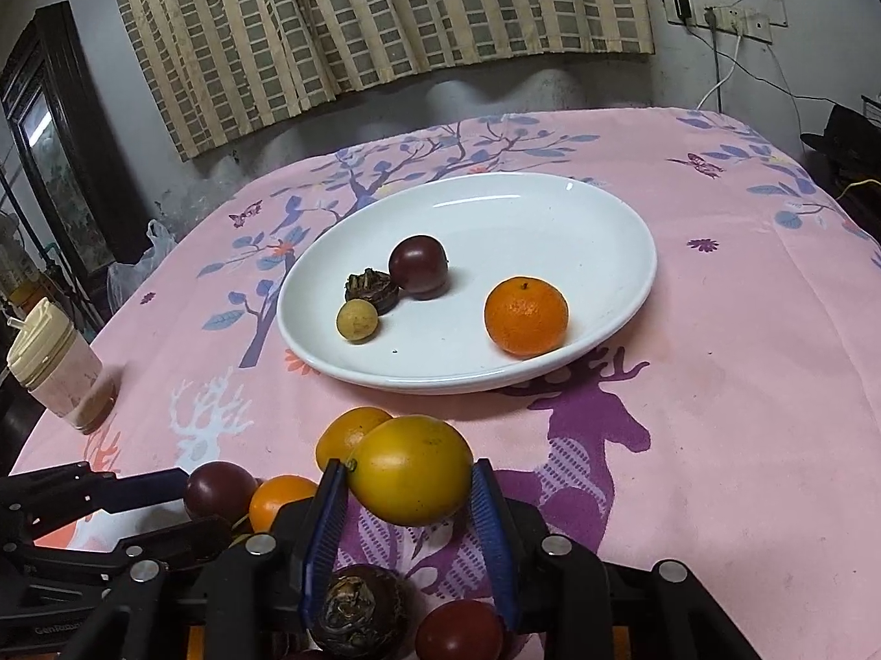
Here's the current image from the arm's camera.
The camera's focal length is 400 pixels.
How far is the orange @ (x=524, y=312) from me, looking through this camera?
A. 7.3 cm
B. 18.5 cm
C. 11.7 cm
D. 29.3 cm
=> B.
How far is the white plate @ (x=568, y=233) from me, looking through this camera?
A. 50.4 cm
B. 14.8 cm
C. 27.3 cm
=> C.
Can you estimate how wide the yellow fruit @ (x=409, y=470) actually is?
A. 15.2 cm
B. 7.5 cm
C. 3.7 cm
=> C.
